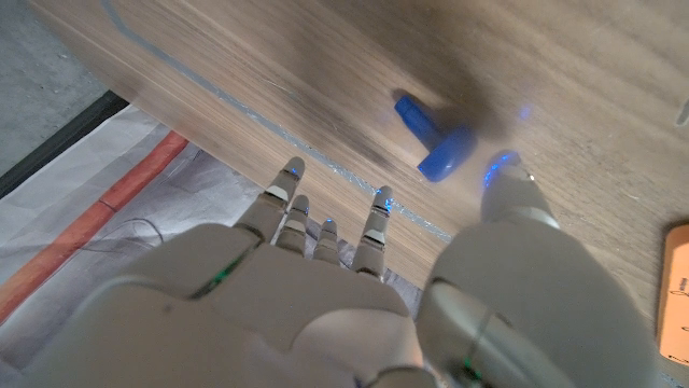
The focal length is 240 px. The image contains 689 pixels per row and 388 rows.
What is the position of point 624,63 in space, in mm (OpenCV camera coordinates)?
(100, -47, 87)

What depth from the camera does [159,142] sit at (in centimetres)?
47.2

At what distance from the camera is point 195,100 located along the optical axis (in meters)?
0.304

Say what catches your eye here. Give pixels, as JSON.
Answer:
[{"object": "blue peg", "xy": [435, 144]}]

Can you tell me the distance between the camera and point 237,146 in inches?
14.19

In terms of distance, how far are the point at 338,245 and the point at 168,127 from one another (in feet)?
1.297

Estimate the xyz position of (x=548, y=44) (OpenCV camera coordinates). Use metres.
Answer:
(0.078, -0.057, 0.094)

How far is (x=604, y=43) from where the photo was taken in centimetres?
8.6

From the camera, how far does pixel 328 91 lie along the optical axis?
0.568 feet

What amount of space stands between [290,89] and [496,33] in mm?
145

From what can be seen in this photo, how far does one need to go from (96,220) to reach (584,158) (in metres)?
0.626

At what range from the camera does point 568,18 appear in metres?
0.085

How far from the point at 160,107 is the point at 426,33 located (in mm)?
451

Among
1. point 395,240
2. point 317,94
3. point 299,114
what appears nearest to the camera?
point 317,94

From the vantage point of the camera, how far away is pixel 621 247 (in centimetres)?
15.5

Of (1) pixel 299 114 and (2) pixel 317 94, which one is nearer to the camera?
(2) pixel 317 94

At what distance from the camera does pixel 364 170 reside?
0.236 meters

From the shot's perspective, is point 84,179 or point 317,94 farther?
point 84,179
